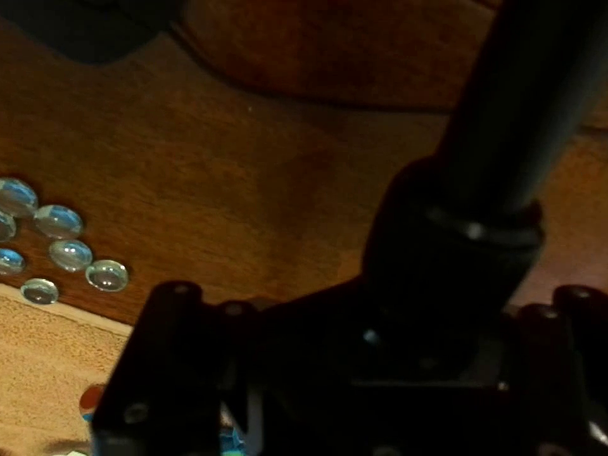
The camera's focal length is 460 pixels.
Let me know the depth of the spot at pixel (209,203).

About 20.2 centimeters

what's the real distance the spot at pixel (175,180) to the spot at pixel (50,338)

About 14.9 centimeters

What's the camera's distance to the spot at pixel (107,208)?

About 20.2 centimeters

Given the spot at pixel (175,180) and the spot at pixel (482,225), return the one closer to the camera.

The spot at pixel (482,225)

Find the distance between the spot at pixel (59,412) and the camera.

About 34.0 centimeters

Is the camera closer to the spot at pixel (50,338) than to the spot at pixel (171,30)?

No

